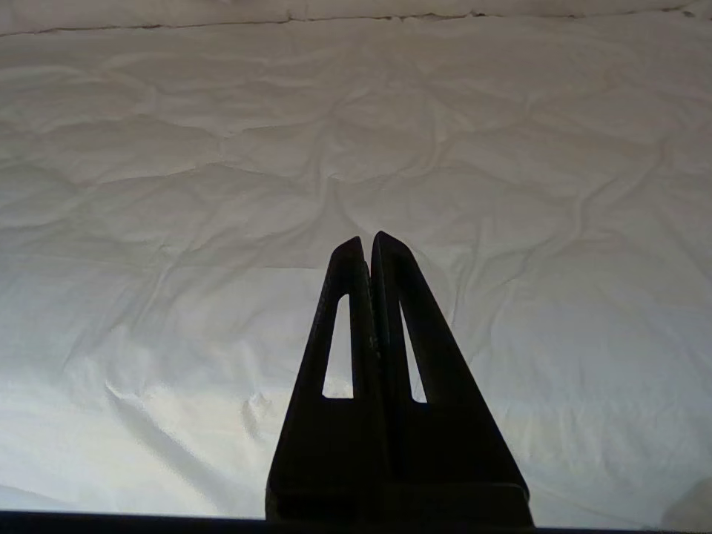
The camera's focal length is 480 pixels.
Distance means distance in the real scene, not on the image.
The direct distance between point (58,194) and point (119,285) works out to 20.1 centimeters.
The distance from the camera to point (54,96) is 77.3 centimeters.
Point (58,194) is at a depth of 57.0 centimeters.
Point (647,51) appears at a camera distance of 92.2 centimeters.
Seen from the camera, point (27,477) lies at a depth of 41.8 centimeters.
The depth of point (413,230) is 53.2 centimeters.
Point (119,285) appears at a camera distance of 46.2 centimeters.
